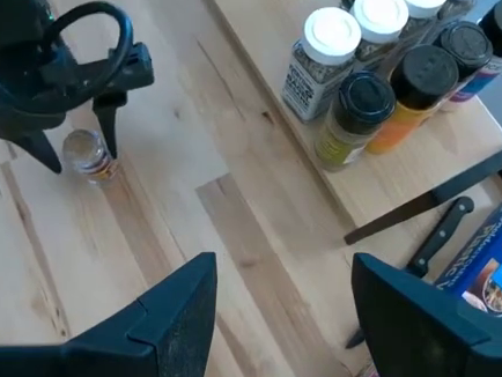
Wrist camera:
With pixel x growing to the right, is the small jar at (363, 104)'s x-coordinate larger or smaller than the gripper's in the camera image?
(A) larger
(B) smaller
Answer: (A) larger
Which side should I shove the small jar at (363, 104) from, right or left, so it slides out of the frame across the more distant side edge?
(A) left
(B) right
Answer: (B) right
